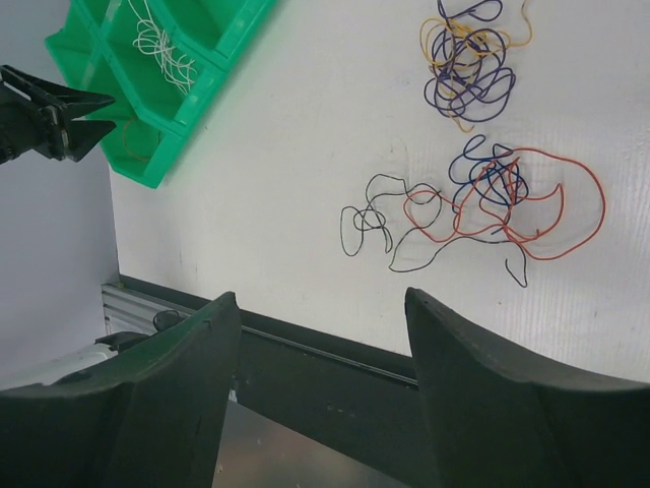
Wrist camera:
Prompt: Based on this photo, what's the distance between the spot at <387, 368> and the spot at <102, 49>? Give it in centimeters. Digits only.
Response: 59.7

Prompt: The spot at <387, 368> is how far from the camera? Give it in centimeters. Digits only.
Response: 48.1

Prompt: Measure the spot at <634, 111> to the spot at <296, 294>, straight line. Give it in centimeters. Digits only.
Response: 40.5

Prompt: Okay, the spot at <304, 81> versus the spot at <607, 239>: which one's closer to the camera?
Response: spot at <607, 239>

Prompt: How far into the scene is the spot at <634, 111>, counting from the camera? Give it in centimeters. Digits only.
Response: 31.0

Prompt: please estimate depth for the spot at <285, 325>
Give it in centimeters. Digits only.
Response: 56.4

